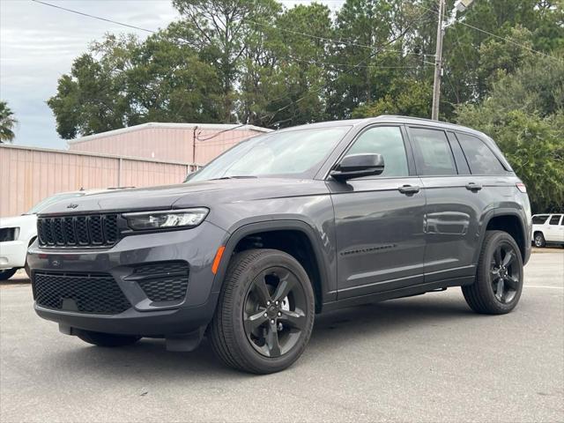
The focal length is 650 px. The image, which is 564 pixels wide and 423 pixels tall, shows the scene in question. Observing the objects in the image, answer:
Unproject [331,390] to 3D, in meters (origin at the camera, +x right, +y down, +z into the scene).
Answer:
(0.30, 1.08, 3.91)

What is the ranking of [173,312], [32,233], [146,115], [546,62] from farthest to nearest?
1. [146,115]
2. [546,62]
3. [32,233]
4. [173,312]

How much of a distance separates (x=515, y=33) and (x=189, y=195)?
47898 millimetres

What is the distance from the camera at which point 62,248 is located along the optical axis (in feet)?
14.2

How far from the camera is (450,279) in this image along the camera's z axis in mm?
5902

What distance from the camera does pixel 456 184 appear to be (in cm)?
604

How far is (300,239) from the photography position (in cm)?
464

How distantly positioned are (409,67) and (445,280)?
5197 centimetres

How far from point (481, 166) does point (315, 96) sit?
4839cm

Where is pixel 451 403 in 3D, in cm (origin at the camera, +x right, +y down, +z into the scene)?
(97, 109, 369)

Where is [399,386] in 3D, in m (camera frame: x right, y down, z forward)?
(0.73, 1.08, 4.01)

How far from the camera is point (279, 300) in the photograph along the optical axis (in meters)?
4.35

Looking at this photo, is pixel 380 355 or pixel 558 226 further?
pixel 558 226

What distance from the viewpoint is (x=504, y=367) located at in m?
4.46

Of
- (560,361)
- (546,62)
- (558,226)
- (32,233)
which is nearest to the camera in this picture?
(560,361)

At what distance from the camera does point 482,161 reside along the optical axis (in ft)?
22.0

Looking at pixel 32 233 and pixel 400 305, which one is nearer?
pixel 400 305

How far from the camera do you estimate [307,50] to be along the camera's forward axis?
54.8 metres

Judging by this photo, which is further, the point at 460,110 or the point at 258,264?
the point at 460,110

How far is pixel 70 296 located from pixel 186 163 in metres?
19.2

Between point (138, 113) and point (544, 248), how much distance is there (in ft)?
114

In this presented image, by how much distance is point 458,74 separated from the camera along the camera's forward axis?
52812 millimetres

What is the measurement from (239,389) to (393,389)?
0.94 meters
